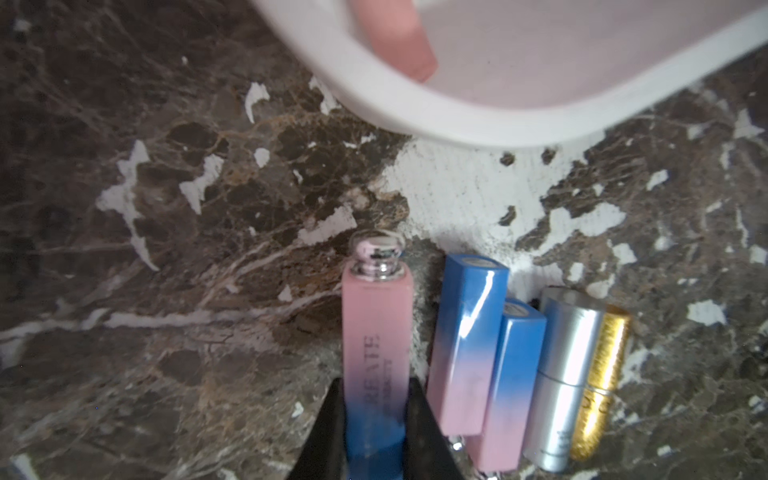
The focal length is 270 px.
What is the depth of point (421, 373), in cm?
12.7
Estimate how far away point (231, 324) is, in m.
0.111
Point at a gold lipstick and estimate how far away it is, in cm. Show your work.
Pixel: (614, 331)
Endpoints: (581, 461), (621, 308)
Size in the image = √((621 − 581)² + (461 − 308)²) = 158 px
Actual size ≈ 7.4 cm
Distance from the camera = focal length × actual size / size in the image = 270 × 7.4 / 158 = 12.6 cm
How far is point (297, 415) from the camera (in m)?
0.123
